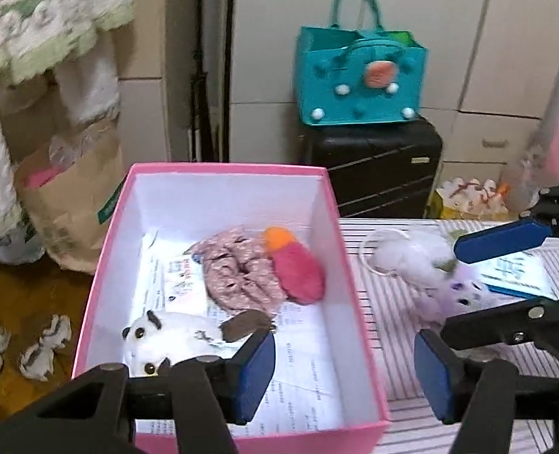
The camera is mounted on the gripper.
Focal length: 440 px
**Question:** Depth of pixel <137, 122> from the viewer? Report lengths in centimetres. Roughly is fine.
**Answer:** 128 cm.

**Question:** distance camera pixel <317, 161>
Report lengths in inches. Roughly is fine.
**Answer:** 41 in.

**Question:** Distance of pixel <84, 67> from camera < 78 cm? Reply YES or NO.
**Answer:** NO.

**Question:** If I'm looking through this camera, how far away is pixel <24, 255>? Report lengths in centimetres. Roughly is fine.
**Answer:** 112 cm.

